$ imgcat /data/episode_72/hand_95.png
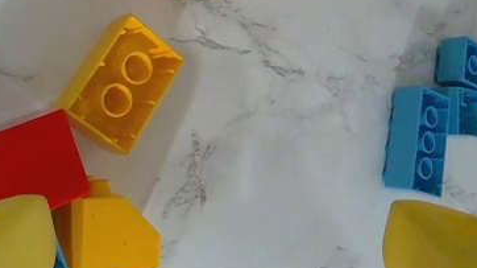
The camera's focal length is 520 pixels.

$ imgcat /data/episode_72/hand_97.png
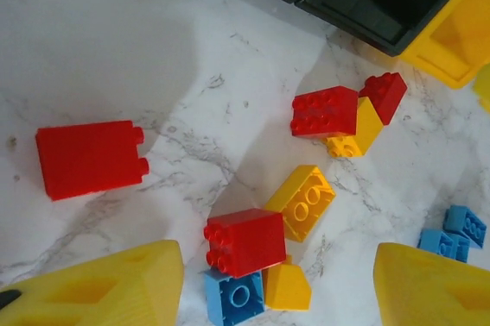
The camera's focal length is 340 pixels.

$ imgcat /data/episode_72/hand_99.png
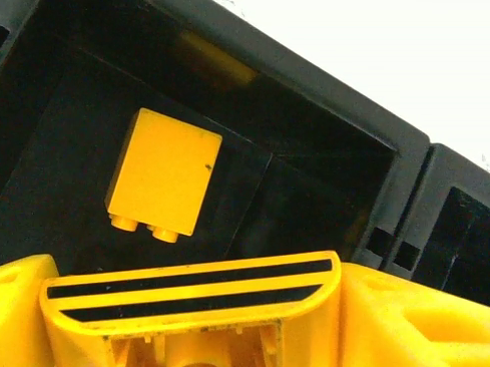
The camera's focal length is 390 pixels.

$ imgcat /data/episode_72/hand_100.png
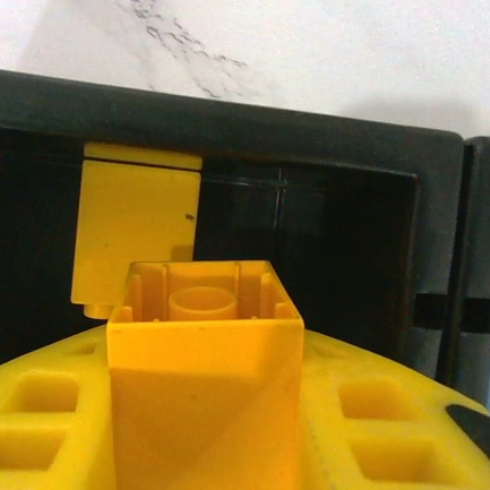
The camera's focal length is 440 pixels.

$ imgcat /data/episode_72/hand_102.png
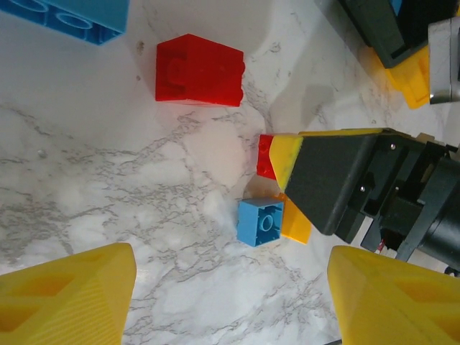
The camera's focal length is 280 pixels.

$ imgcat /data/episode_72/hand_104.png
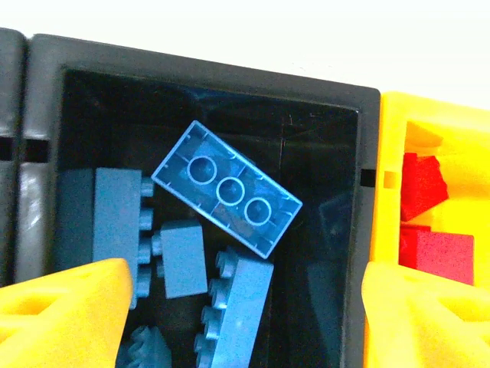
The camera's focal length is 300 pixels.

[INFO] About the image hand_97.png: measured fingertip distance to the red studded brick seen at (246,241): 10.9 cm
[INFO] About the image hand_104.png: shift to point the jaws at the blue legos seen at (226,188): Left by 1.0 cm; up by 0.2 cm
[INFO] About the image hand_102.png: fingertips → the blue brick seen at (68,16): 11.4 cm
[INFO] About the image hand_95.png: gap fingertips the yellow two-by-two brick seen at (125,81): 12.1 cm
